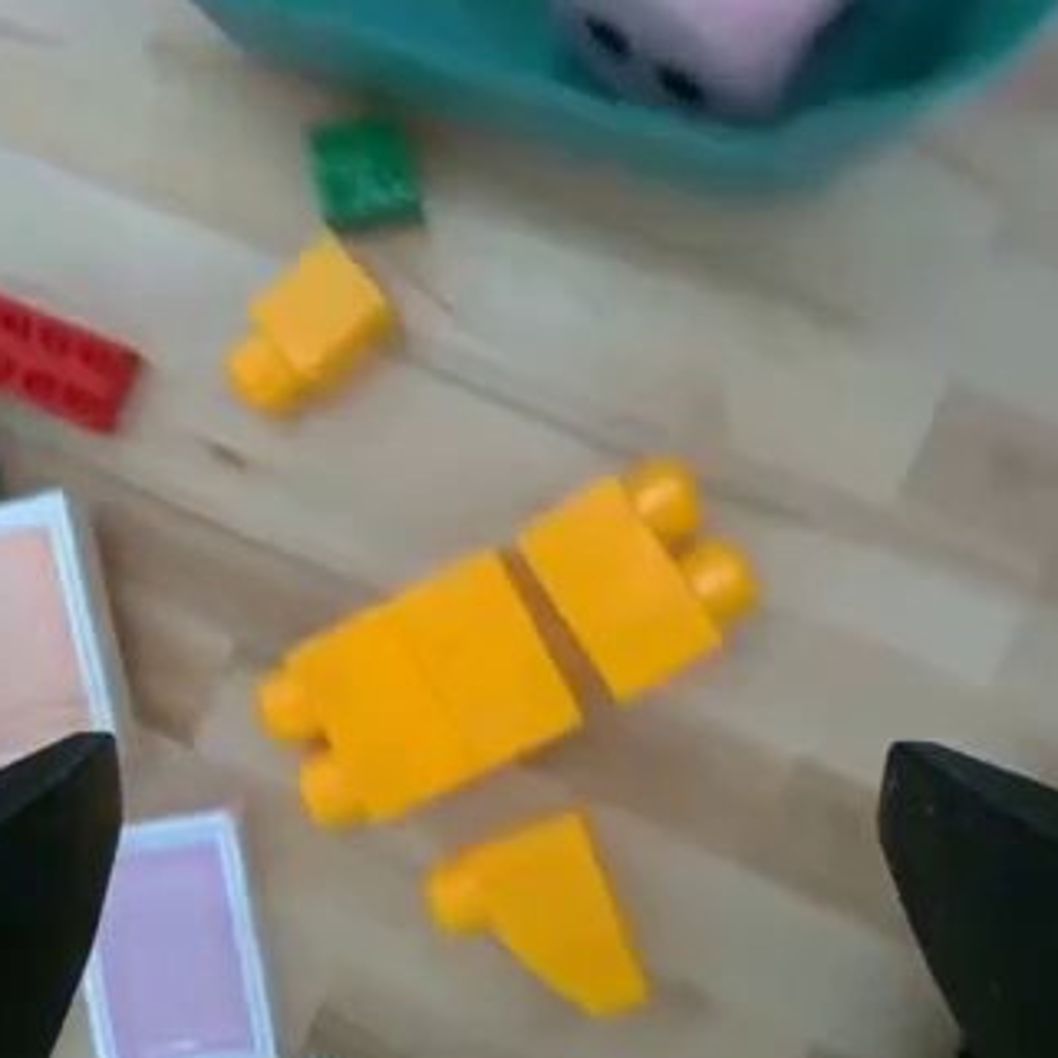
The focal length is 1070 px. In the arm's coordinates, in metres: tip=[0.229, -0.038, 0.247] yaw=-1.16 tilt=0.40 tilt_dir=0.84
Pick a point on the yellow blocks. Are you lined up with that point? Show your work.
Yellow blocks: pixel (489, 677)
Where the gripper would land: (567, 655)
Gap right in the image ≈ -0.024 m
Gap up in the image ≈ -0.007 m
Image right, in the arm's axes = (cos(yaw), sin(yaw)) = (cos(-1.16), sin(-1.16)) = (0.399, -0.917)
Image up, in the arm's axes = (-sin(yaw), cos(yaw)) = (0.917, 0.399)
Move = gap right · image right + gap up · image up = -0.024 · (0.399, -0.917) + (-0.007) · (0.917, 0.399) = (-0.016, 0.019) m
Goal = tip + move = (0.229, -0.038) + (-0.016, 0.019) = (0.213, -0.019) m
Length of the move = √((-0.016)² + 0.019²) = 0.025 m
Lined up (within 0.02 m)? 0.025 ≥ 0.02, so no
